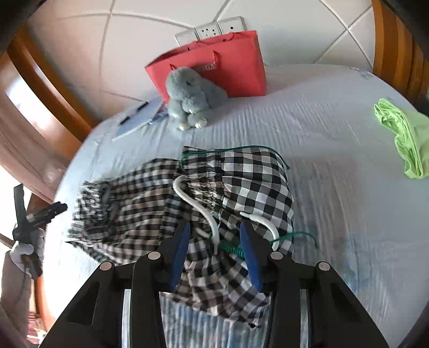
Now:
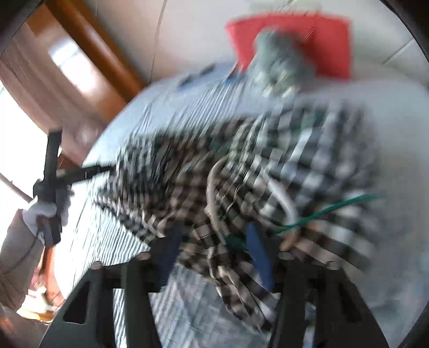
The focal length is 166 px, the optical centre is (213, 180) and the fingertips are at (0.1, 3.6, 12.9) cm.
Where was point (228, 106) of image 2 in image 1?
[153, 146]
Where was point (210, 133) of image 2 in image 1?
[141, 177]
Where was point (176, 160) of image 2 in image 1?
[116, 202]
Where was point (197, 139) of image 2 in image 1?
[131, 181]
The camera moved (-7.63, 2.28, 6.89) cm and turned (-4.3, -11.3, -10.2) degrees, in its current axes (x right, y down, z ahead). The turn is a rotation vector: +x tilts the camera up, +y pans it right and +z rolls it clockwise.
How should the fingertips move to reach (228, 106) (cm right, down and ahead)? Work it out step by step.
In image 1: (153, 146)
Lens distortion: too large to triangulate
Depth by eye ≈ 30.4 cm
Right of the camera ≈ 3.0 cm
Down from the camera ≈ -14.8 cm
Offset = (right, down, depth) - fingertips = (3.0, -14.8, 30.4) - (0.1, 3.6, 12.9) = (2.9, -18.4, 17.5) cm
Between the fingers? no
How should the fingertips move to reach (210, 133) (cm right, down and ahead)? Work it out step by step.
In image 1: (141, 177)
Lens distortion: too large to triangulate
Depth by eye ≈ 27.0 cm
Right of the camera ≈ -0.4 cm
Down from the camera ≈ -7.9 cm
Offset = (right, down, depth) - fingertips = (-0.4, -7.9, 27.0) - (0.1, 3.6, 12.9) = (-0.5, -11.5, 14.1) cm
Between the fingers? no
